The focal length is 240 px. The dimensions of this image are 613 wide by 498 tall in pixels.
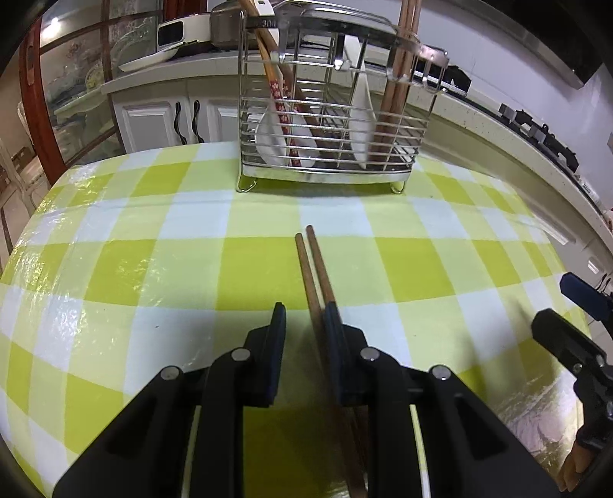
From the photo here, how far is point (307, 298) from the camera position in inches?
5.50

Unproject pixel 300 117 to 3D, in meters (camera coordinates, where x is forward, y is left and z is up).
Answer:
(0.155, 0.004, 0.100)

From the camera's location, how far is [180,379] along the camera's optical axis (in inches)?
2.46

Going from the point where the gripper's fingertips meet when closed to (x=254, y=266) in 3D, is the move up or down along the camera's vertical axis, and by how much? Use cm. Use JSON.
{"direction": "up", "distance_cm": 2.6}

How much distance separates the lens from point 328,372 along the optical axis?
113mm

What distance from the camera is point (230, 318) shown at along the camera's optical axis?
12.6 cm

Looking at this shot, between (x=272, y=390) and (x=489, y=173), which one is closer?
(x=272, y=390)

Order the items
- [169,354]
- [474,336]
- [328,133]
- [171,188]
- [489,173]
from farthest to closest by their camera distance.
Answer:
[489,173]
[171,188]
[328,133]
[474,336]
[169,354]

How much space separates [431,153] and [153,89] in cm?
66.4

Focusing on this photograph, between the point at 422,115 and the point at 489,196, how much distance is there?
170 mm

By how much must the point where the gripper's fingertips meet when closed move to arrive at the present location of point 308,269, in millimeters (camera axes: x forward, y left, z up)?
(22, -2, 24)

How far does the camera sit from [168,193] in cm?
18.8

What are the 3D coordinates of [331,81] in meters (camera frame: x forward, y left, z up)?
(0.307, -0.042, 0.275)

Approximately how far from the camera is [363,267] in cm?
15.8

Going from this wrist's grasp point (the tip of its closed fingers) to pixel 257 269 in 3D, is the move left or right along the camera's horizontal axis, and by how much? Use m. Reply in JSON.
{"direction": "left", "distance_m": 0.031}

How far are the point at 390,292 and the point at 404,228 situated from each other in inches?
2.64

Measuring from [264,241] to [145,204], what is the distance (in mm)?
124

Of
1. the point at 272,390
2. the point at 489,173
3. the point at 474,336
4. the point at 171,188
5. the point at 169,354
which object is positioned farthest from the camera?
the point at 489,173

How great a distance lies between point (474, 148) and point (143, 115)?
0.82 metres

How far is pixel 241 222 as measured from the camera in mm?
173

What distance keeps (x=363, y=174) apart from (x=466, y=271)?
12.1 cm

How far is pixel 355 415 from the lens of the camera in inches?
3.88

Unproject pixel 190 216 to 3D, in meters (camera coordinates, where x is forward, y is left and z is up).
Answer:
(0.172, 0.092, 0.029)

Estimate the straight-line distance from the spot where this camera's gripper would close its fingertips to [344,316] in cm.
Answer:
2.3

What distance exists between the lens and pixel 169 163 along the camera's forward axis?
0.22 metres

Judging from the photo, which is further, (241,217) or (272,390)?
(241,217)

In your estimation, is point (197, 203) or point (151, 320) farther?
point (197, 203)
